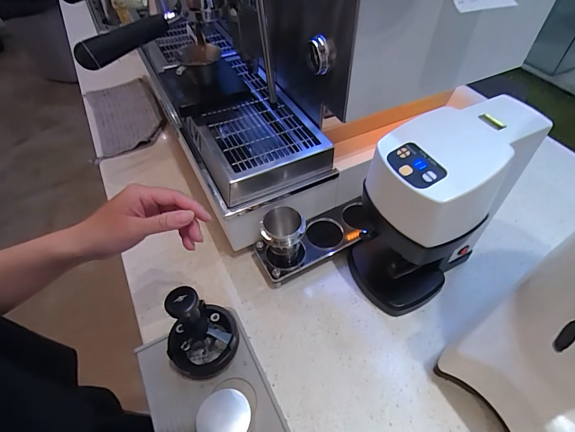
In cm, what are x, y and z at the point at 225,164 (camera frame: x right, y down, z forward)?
(-8.7, -7.2, 47.3)

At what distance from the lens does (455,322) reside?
0.486 metres

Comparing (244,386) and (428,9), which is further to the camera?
(244,386)

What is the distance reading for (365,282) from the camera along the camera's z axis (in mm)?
532

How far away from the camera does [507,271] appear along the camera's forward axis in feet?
1.753

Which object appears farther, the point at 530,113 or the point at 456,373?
the point at 456,373

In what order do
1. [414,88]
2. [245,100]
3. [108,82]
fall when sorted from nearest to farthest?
[414,88]
[245,100]
[108,82]

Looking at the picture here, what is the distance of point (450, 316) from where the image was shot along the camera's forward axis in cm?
49.2

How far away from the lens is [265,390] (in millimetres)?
438

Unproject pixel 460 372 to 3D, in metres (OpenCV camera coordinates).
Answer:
(0.220, 0.198, 0.405)

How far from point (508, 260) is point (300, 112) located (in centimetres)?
43.8

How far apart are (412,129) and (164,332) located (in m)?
0.435

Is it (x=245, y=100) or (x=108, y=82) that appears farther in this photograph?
(x=108, y=82)

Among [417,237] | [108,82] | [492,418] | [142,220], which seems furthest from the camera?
[108,82]

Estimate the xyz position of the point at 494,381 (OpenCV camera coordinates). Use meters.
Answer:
(0.249, 0.198, 0.381)

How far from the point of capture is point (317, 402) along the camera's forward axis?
1.397ft

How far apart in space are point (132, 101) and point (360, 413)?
851mm

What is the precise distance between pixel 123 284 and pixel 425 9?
1185 millimetres

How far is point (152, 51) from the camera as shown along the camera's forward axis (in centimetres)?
69.6

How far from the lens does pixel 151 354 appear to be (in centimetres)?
47.4

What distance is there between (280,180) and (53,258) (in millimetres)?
299

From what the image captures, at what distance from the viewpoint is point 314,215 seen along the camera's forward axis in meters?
0.570

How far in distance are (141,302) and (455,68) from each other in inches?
23.27
